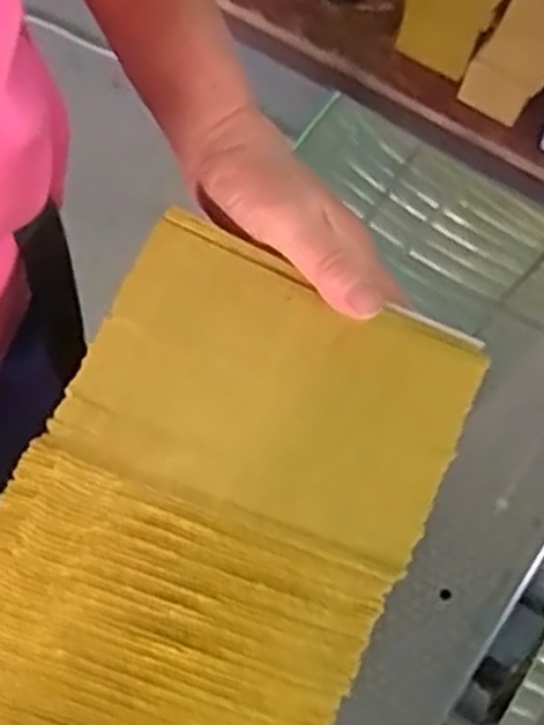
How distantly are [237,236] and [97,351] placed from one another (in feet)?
0.273

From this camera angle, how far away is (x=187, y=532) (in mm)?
358

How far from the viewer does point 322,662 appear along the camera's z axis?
0.346 metres

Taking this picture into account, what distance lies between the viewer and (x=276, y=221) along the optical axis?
401mm

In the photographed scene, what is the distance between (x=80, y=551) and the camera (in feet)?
1.156

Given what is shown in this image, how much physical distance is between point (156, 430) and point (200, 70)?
161mm

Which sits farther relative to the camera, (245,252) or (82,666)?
(245,252)

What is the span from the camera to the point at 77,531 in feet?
1.163

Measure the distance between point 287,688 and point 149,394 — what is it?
135mm

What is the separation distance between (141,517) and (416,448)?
12.0 centimetres

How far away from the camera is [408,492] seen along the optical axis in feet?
1.228

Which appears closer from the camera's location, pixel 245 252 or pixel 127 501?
pixel 127 501

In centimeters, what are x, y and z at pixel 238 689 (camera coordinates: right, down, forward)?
(-1.3, 13.0, 33.9)

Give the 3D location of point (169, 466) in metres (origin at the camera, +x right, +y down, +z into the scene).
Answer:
(-0.044, 0.045, 0.369)

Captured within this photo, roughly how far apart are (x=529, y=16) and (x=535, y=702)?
71.0 centimetres

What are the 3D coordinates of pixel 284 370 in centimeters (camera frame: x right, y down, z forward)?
(0.5, 0.4, 39.2)

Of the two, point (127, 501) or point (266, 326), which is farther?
point (266, 326)

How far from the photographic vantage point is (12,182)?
0.318 metres

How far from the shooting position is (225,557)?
1.168ft

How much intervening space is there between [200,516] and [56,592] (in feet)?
0.216

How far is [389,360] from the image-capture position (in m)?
0.395
